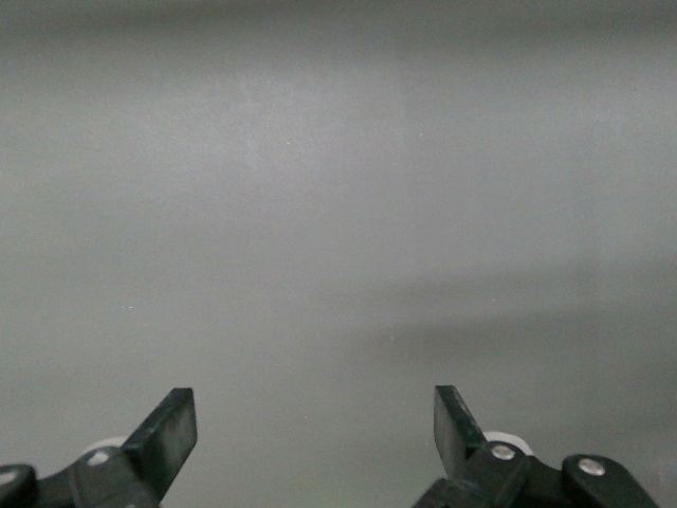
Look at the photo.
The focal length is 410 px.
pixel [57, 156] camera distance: 57.5cm
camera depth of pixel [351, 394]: 62.3cm
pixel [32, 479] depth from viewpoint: 10.2cm
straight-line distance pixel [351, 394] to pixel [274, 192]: 32.2cm
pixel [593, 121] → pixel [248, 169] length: 47.9cm
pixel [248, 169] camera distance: 57.3cm
